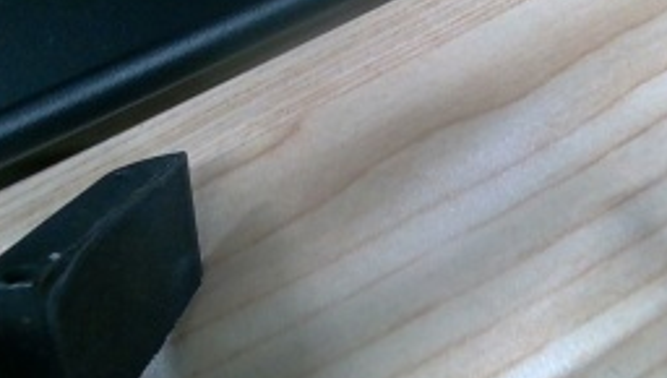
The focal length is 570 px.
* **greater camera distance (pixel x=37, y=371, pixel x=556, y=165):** Pixel x=556, y=165.
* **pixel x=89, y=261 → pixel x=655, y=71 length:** 0.11 meters.
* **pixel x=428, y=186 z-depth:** 0.11 meters.
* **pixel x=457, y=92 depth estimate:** 0.12 meters.
